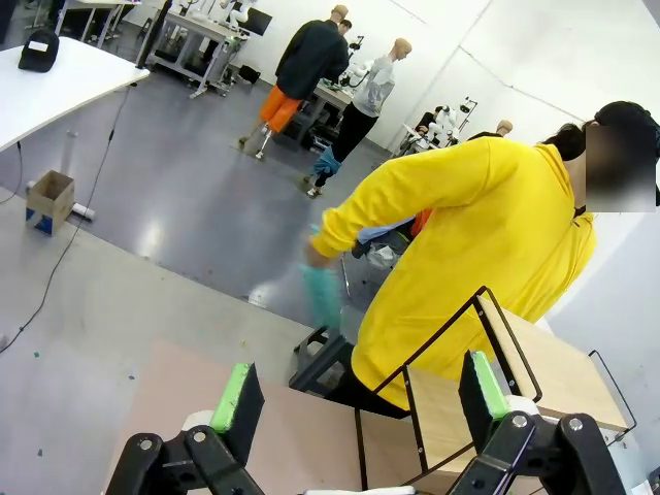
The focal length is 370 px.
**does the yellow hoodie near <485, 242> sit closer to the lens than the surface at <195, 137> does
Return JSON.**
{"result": true}

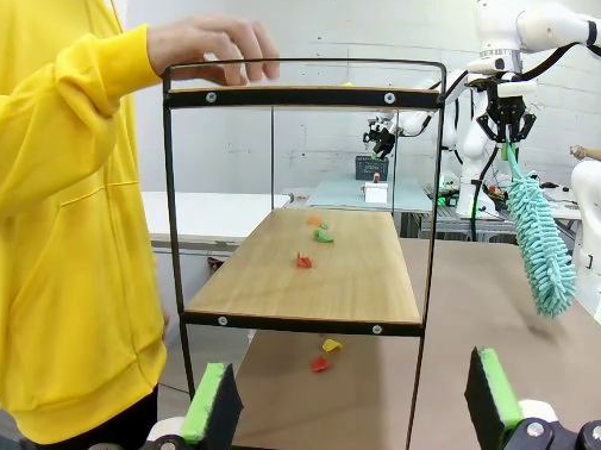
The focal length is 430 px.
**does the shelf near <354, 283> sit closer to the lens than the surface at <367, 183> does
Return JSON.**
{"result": true}

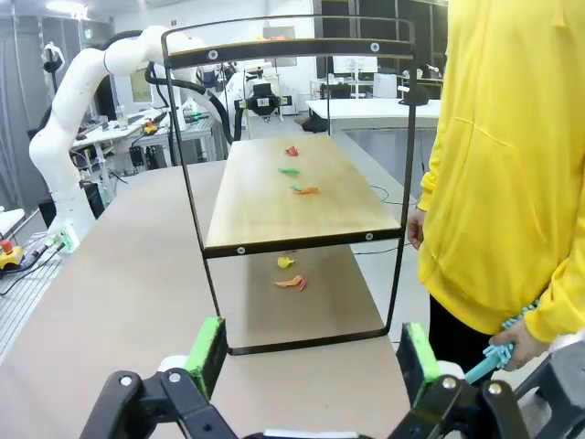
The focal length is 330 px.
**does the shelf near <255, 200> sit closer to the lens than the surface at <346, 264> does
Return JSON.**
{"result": true}

